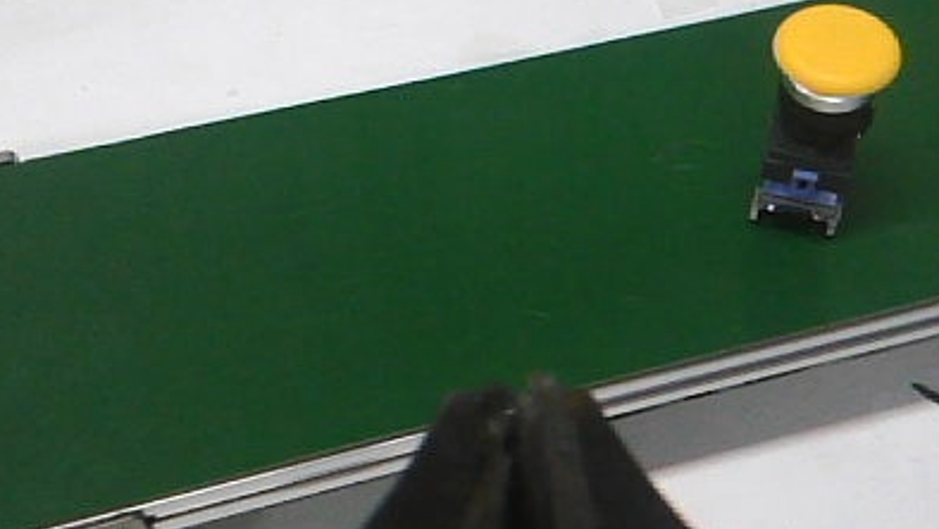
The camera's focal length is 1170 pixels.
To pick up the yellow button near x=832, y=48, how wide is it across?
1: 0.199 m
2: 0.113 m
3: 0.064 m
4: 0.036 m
4
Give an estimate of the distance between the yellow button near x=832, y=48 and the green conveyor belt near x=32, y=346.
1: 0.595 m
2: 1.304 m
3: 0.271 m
3
